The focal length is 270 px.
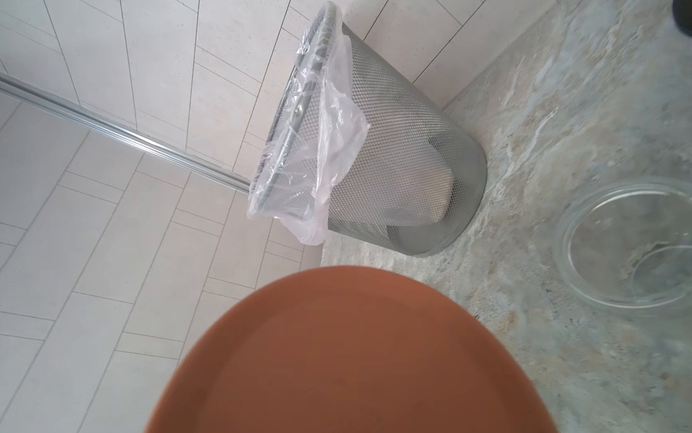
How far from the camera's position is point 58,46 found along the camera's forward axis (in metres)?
0.580

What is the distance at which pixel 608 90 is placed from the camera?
0.298m

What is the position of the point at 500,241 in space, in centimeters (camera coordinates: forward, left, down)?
(34.8, -19.9, 3.2)

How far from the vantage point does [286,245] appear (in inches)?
34.73

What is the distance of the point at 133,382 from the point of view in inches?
23.45

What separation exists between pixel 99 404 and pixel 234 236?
17.61 inches

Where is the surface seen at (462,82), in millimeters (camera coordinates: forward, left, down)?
(533, -223, -237)

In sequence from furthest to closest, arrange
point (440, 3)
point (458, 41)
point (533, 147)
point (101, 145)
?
point (101, 145) > point (458, 41) > point (440, 3) > point (533, 147)

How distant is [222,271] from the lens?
0.766 m

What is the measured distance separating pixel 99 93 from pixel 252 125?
1.185 ft

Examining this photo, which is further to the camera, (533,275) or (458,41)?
(458,41)

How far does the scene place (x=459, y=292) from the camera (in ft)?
1.241

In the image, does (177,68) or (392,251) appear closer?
(392,251)

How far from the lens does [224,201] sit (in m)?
0.832

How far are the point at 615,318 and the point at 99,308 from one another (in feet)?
2.931

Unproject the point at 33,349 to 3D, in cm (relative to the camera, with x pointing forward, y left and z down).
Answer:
(54.3, 64.0, 25.3)

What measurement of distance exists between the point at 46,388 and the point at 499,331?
83.8 cm

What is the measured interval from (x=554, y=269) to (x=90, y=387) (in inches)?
33.95

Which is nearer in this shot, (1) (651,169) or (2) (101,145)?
(1) (651,169)

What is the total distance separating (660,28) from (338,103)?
0.326 meters

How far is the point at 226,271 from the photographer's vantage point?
0.772 meters

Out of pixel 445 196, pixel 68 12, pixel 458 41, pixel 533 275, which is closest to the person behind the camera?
pixel 533 275

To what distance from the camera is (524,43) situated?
0.420m
